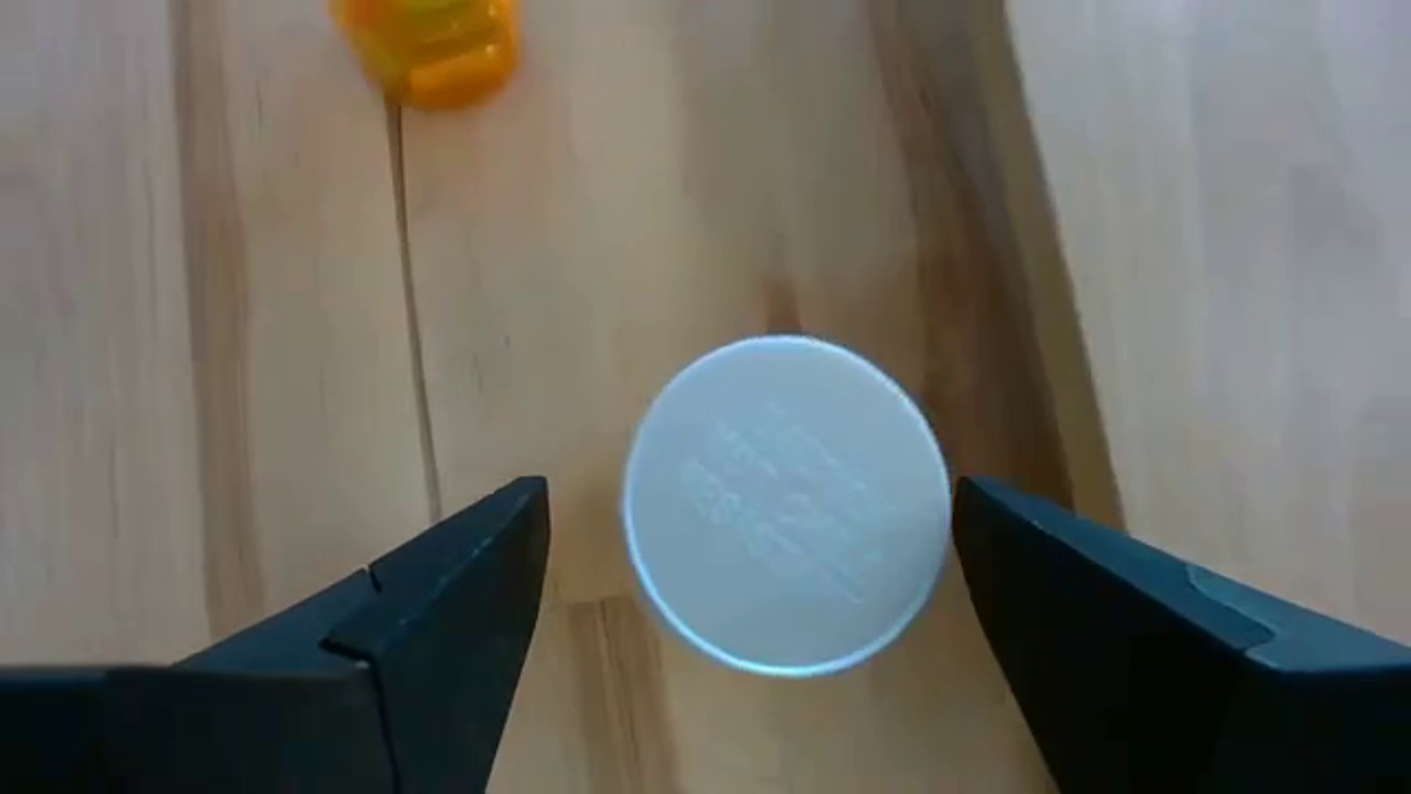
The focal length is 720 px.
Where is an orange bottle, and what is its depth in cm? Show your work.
Location: (437, 45)
Opposite edges: (360, 54), (516, 54)
Size in the image = 516 - 360 = 156 px
Real size ~ 3.2 cm
Depth = focal length * real size / size in the image = 720 * 3.2 / 156 = 14.8 cm
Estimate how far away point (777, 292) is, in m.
0.169
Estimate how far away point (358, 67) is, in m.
0.163
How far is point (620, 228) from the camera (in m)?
0.166
